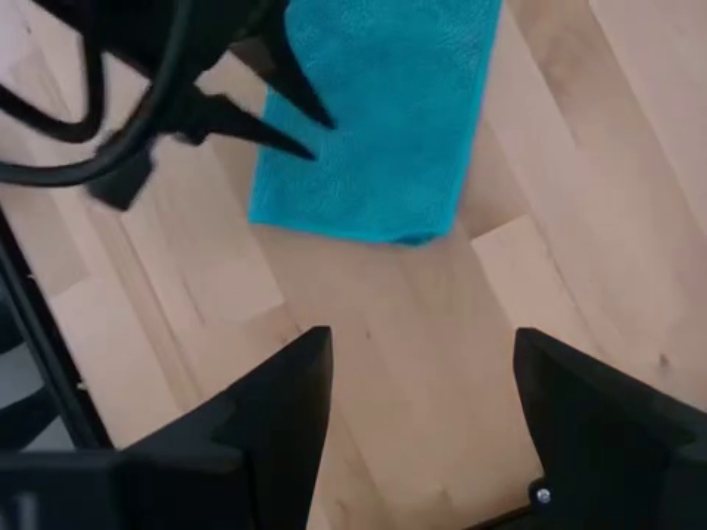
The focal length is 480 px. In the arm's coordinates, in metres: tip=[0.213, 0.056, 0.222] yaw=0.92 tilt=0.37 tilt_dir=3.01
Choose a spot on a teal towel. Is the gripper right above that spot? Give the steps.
Teal towel: pixel (394, 53)
Where the gripper would land: (466, 279)
Error right in the image: about -0.052 m
Error up in the image: about 0.159 m
Image right, in the arm's axes = (cos(yaw), sin(yaw)) = (cos(0.92), sin(0.92)) = (0.606, 0.796)
Image up, in the arm's axes = (-sin(yaw), cos(yaw)) = (-0.796, 0.606)
Move = error right * image right + error up * image up = -0.052 * (0.606, 0.796) + 0.159 * (-0.796, 0.606) = (-0.158, 0.055) m
Target = tip + move = (0.213, 0.056) + (-0.158, 0.055) = (0.055, 0.111) m
Length of the move = sqrt((-0.158)^2 + 0.055^2) = 0.167 m
Lined up (within 0.02 m)? 0.167 >= 0.02, so no
